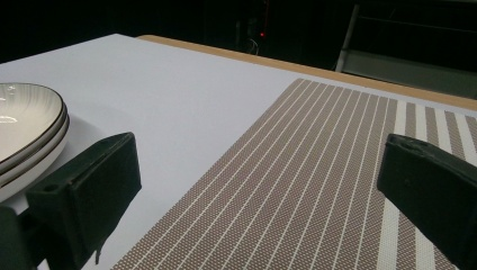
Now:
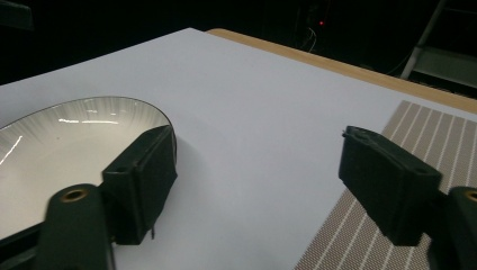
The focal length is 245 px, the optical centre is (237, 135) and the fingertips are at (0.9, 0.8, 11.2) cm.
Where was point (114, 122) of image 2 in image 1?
[9, 115]
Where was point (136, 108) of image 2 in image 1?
[32, 92]
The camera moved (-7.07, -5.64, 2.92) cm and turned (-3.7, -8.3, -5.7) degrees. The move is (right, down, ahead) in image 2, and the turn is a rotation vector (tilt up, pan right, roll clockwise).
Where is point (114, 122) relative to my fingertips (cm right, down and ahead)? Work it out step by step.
Same point in image 1: (9, 115)
Lens distortion: small
With the camera's turn undone = (9, 115) rotated by (3.7, 8.3, 5.7) degrees = (69, 83)
Shift in x = 69 - 114 = -45 px
Pixels from centre = 69 - 237 = -168 px
Depth = (focal length * move right - pixels from centre * move ahead) / shift = (245 * (-7.07) - (-168) * 2.92) / (-45) = (-1732.15 - (-490.56)) / (-45) = -1241.59 / (-45) = 27.6 cm
Right of the camera: about -14.0 cm
Down from the camera: about -1.6 cm
From the fingertips = (right, down, depth) - fingertips = (-14.0, -1.6, 27.6) - (0.9, 0.8, 11.2) = (-14.9, -2.4, 16.4) cm
Between the fingers? no
